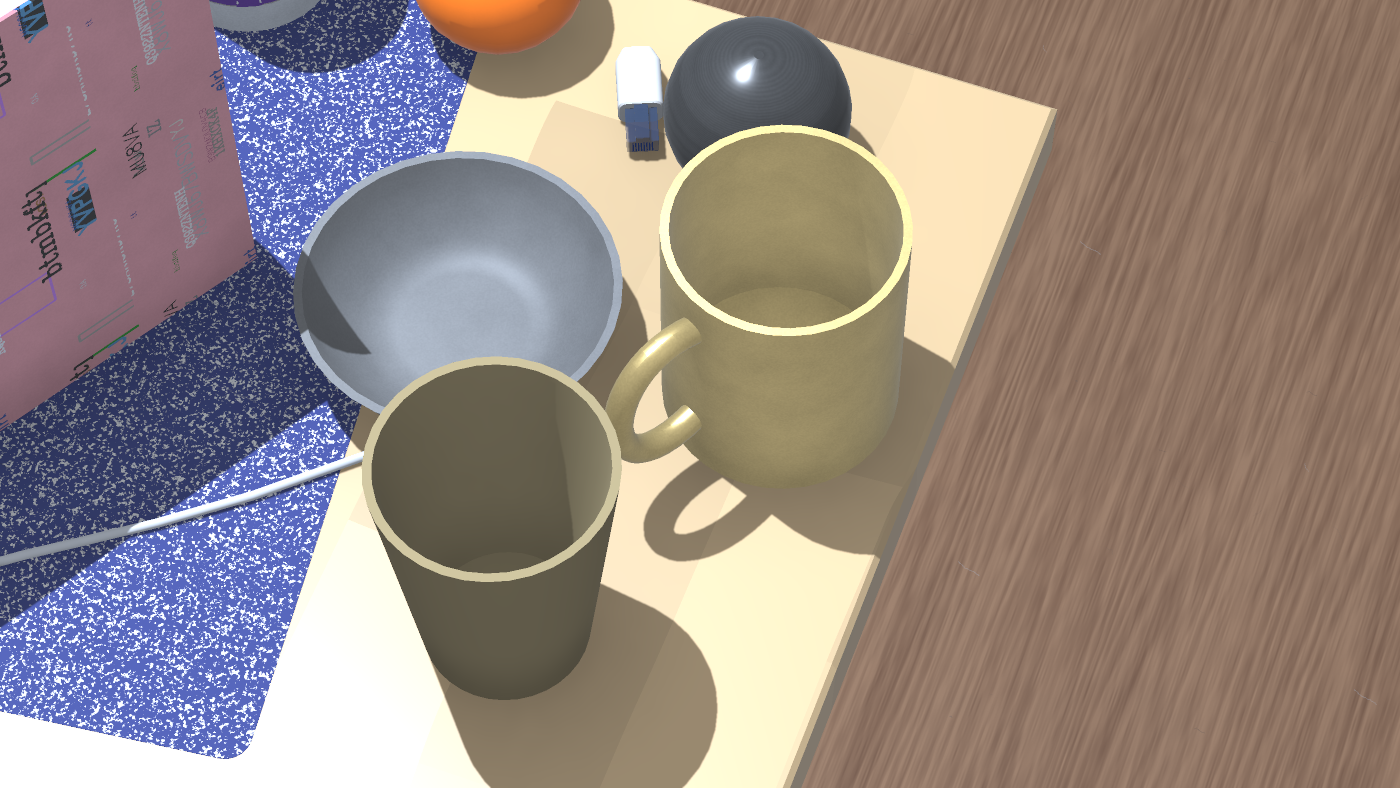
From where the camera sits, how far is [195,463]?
1272 millimetres

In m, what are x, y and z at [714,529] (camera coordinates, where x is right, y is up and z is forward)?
(0.005, -0.046, 1.259)

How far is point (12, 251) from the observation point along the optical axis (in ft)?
3.961

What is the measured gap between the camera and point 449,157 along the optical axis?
129.9cm

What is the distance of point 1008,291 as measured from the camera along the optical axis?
243.4 centimetres

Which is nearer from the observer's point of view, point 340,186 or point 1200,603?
point 340,186

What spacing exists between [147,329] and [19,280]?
3.27 inches

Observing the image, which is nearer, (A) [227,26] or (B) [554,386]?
(B) [554,386]

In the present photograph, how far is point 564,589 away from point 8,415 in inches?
9.27

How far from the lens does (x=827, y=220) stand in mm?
1262

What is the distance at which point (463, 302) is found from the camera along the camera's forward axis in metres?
1.301

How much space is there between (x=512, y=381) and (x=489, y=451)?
0.038 meters

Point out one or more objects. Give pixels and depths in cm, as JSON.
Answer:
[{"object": "mug", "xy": [778, 266], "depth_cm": 129.3}, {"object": "bowl", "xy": [454, 274], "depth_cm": 130.7}]

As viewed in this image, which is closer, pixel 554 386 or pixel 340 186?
pixel 554 386

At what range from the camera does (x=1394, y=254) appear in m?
2.449

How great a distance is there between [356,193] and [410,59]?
0.088 metres

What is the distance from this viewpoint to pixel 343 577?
1249mm

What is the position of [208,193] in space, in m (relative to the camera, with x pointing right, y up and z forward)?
(-0.168, 0.068, 1.264)
